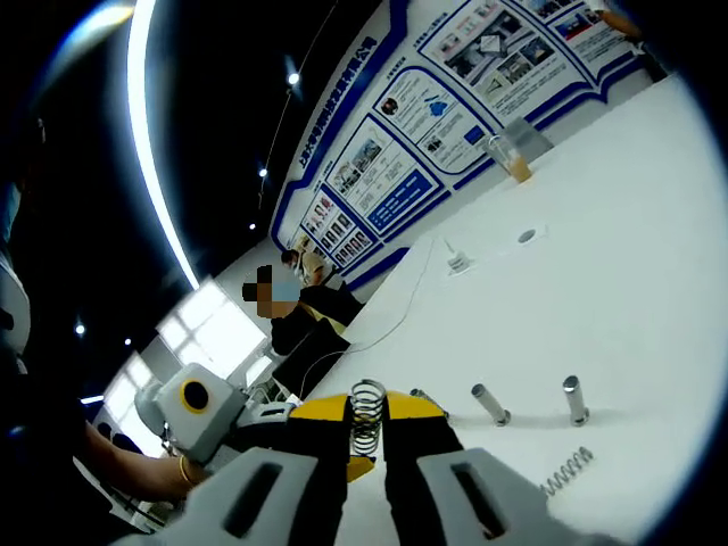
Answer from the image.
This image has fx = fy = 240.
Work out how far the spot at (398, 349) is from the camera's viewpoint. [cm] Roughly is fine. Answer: About 46 centimeters from the camera.
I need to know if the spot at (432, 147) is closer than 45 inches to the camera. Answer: No.
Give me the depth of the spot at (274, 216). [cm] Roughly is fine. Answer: That's 425 centimeters.
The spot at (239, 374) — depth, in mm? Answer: Close to 3866 millimeters.
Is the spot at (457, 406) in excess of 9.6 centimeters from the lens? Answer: Yes.
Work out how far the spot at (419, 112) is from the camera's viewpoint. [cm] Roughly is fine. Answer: Roughly 173 centimeters from the viewpoint.
